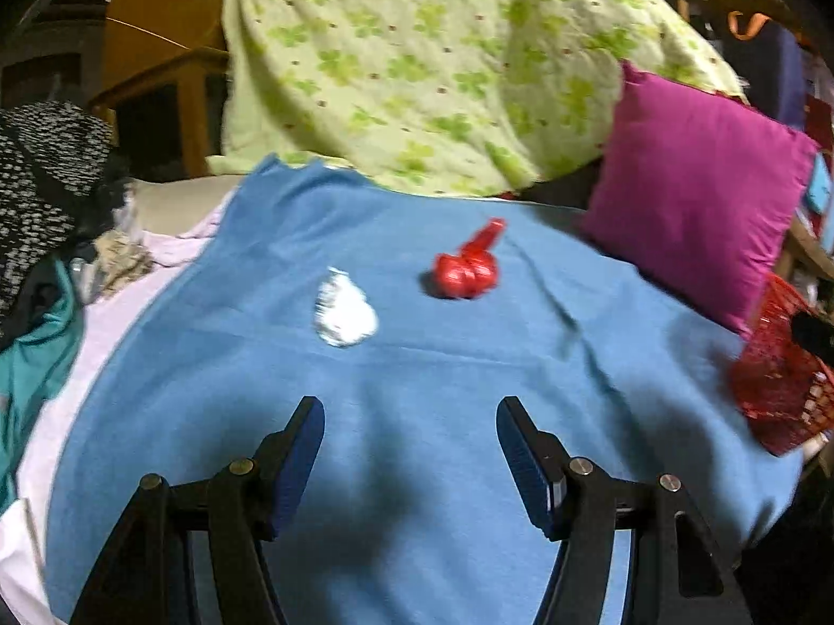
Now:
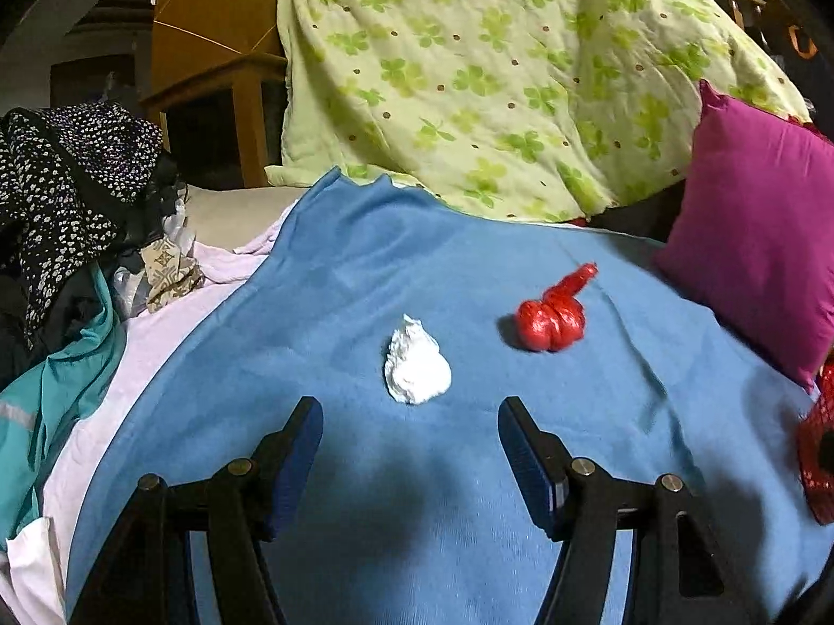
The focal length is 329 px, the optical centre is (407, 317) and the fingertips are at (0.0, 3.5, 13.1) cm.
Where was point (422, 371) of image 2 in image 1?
[348, 316]
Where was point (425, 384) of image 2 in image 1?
[351, 327]
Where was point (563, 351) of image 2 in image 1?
[479, 298]
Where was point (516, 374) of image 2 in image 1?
[435, 318]
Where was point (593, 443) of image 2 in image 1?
[509, 371]
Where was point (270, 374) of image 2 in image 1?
[217, 334]
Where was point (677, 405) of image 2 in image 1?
[592, 338]
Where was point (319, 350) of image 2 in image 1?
[260, 311]
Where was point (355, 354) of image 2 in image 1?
[292, 310]
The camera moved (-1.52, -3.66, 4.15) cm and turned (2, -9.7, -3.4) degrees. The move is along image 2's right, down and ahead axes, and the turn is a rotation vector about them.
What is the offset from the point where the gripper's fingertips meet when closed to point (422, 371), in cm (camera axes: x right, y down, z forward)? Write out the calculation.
Match in image 1: (348, 316)
Lens distortion: small
With the camera's turn undone = (348, 316) rotated by (-2, 9.7, 3.4) degrees = (404, 326)
Disparity in y = 326 − 371 = -45 px
Pixels from centre = 326 − 317 = 9 px
Depth = (focal length × move down − pixels from centre × move ahead) ÷ disparity = (329 × (-3.66) − 9 × 4.15) ÷ (-45) = (-1204.14 − 37.35) ÷ (-45) = -1241.49 ÷ (-45) = 27.6 cm
Right of the camera = (x − centre x) × depth ÷ focal length = (422 − 407) × 27.6 ÷ 329 = 1.3 cm
Down from the camera = (y − centre y) × depth ÷ focal length = (371 − 317) × 27.6 ÷ 329 = 4.5 cm
Offset = (right, down, depth) − fingertips = (1.3, 4.5, 27.6) − (0.0, 3.5, 13.1) = (1.3, 1.0, 14.5) cm
Would the fingertips close on that exact spot? no
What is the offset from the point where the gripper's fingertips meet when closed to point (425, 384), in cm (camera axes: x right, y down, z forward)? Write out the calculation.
Match in image 1: (351, 327)
Lens distortion: small
With the camera's turn undone = (351, 327) rotated by (-2, 9.7, 3.4) degrees = (406, 337)
Disparity in y = 337 − 384 = -47 px
Pixels from centre = 337 − 317 = 20 px
Depth = (focal length × move down − pixels from centre × move ahead) ÷ disparity = (329 × (-3.66) − 20 × 4.15) ÷ (-47) = (-1204.14 − 83) ÷ (-47) = -1287.14 ÷ (-47) = 27.4 cm
Right of the camera = (x − centre x) × depth ÷ focal length = (425 − 407) × 27.4 ÷ 329 = 1.5 cm
Down from the camera = (y − centre y) × depth ÷ focal length = (384 − 317) × 27.4 ÷ 329 = 5.6 cm
Offset = (right, down, depth) − fingertips = (1.5, 5.6, 27.4) − (0.0, 3.5, 13.1) = (1.5, 2.1, 14.3) cm
Would the fingertips close on that exact spot? no
